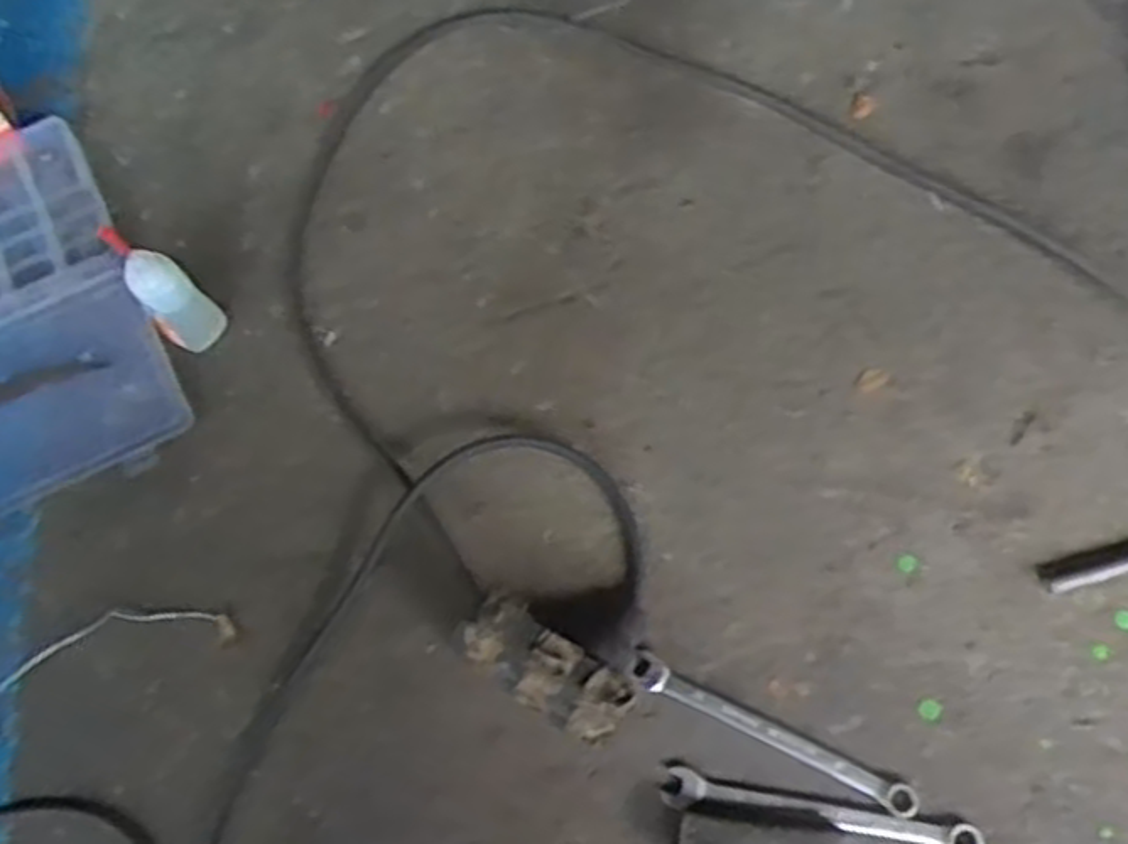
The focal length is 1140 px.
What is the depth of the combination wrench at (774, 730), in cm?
58.9
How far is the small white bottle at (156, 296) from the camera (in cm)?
62.3
